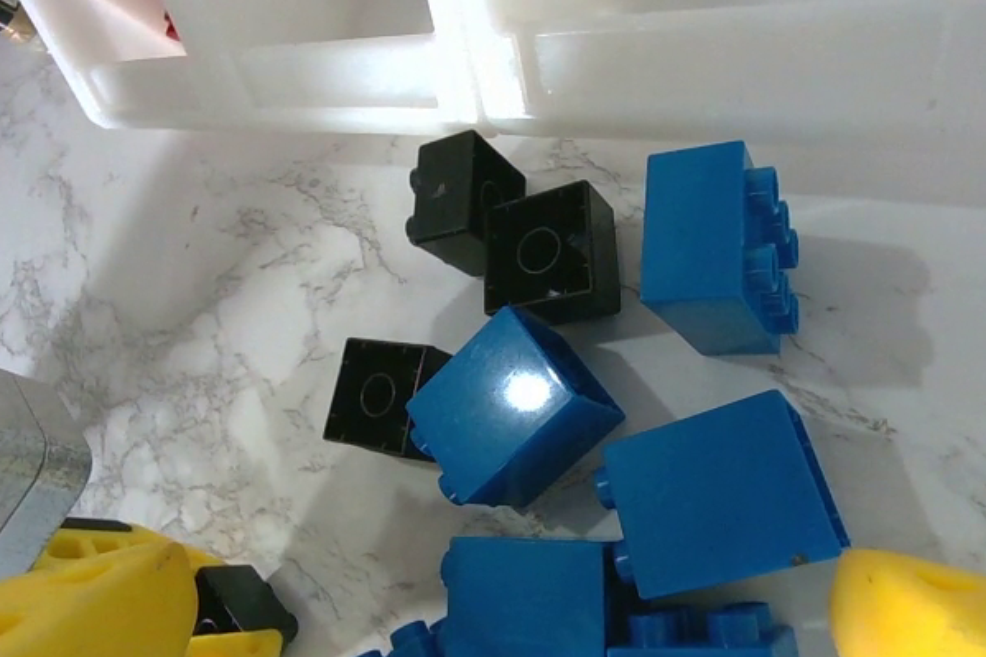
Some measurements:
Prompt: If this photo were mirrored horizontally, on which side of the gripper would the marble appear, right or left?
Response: right

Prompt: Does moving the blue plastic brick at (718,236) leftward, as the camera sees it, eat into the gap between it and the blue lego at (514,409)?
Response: yes

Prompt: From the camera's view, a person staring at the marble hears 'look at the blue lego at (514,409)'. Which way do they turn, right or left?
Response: right

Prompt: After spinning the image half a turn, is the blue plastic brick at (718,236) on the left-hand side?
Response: yes

